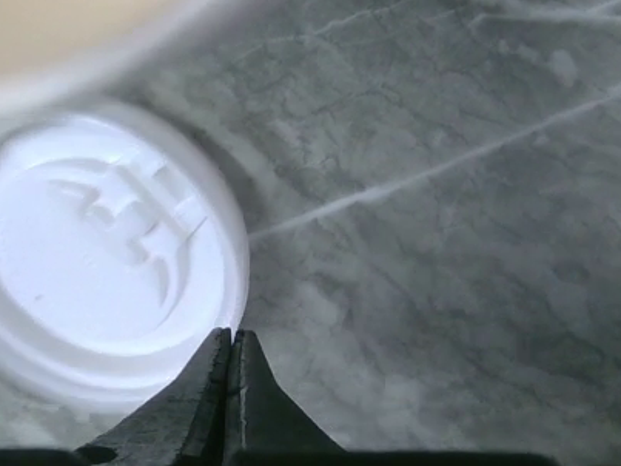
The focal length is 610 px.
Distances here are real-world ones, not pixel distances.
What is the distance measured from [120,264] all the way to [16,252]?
33mm

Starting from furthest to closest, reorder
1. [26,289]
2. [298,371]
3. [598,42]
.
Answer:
[298,371], [26,289], [598,42]

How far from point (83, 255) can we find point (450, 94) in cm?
11.0

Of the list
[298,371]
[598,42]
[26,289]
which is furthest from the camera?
[298,371]

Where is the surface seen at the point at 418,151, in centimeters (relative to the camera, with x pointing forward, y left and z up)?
(16.8, -2.9, 2.2)

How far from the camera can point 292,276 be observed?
0.608ft

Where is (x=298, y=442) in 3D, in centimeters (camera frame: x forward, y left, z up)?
(7.8, 0.2, -2.7)

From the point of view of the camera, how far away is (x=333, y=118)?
0.17m

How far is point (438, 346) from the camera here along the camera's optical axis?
0.635 ft

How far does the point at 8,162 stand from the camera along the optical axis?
0.539 ft

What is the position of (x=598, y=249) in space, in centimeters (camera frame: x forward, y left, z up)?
(17.8, -8.1, -0.5)

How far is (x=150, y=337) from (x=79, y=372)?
26mm

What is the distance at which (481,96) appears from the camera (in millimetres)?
161

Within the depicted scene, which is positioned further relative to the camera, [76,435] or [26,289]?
[76,435]

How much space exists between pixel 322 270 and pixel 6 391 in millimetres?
126

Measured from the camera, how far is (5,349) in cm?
17.7

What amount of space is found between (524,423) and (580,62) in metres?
0.12

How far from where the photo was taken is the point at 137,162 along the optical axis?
16.1cm

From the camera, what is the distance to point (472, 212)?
0.17 meters

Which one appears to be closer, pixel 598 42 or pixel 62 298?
pixel 598 42

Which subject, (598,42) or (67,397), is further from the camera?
(67,397)

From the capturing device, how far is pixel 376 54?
15.8 cm

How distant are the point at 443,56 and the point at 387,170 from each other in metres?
0.03
